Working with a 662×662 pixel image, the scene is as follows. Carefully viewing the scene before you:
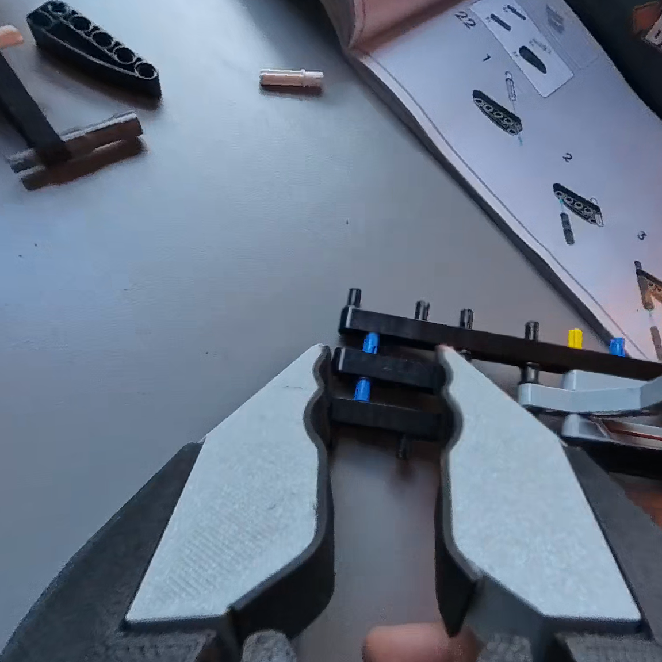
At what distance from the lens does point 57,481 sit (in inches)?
5.16

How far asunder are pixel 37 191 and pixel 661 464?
216mm

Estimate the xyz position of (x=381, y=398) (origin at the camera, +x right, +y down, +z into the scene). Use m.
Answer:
(0.018, 0.024, 0.154)

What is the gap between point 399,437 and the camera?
0.486 ft

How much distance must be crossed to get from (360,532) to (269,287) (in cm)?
8.7

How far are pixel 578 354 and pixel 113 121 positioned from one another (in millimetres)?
169

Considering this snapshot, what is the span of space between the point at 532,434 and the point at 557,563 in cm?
3.2

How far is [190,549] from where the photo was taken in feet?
0.232

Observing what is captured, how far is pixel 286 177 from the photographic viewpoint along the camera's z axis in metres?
0.183

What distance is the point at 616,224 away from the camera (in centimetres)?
20.6

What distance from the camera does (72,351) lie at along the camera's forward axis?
146 millimetres

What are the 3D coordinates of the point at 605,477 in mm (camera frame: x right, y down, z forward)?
(52, 28, 78)

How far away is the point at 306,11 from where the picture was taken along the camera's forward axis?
0.215 meters

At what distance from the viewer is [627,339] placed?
182 millimetres

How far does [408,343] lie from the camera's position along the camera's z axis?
15.7 cm

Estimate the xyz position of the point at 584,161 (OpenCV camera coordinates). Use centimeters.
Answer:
(11.9, -7.7, 21.6)
